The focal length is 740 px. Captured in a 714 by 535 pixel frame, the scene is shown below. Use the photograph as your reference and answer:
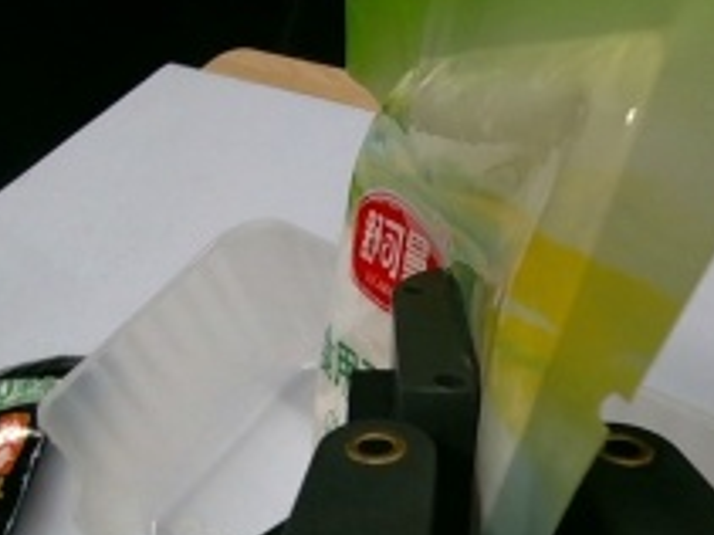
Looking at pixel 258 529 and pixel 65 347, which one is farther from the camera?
pixel 65 347

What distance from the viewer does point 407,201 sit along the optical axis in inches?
5.39

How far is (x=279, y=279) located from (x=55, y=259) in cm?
23.6

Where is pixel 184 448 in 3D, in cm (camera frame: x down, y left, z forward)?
(8.4, 7.9, 33.9)

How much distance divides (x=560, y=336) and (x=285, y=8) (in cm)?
157.5

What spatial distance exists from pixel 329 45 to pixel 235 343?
1.305 meters

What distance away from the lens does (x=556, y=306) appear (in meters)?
0.065

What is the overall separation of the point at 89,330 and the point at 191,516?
6.25 inches

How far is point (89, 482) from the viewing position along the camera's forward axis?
30.1 centimetres

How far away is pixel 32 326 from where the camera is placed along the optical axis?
1.512 feet

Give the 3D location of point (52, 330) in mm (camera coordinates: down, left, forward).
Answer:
(39, 185, 454)

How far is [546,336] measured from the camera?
6.7cm

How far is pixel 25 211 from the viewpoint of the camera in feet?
1.817

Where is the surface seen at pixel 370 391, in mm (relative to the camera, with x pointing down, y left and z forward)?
(16, -2, 97)

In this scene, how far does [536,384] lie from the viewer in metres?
0.068

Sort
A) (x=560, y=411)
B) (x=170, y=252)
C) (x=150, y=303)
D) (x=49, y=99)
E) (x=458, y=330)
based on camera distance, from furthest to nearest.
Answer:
1. (x=49, y=99)
2. (x=170, y=252)
3. (x=150, y=303)
4. (x=458, y=330)
5. (x=560, y=411)

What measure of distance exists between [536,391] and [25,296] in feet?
1.563

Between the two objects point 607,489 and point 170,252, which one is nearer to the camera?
point 607,489

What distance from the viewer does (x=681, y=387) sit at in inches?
12.44

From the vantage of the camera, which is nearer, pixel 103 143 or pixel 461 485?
pixel 461 485

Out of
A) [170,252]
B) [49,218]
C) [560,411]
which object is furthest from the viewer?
[49,218]

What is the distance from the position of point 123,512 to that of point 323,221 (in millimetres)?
210

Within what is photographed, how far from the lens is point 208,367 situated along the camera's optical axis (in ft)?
1.095
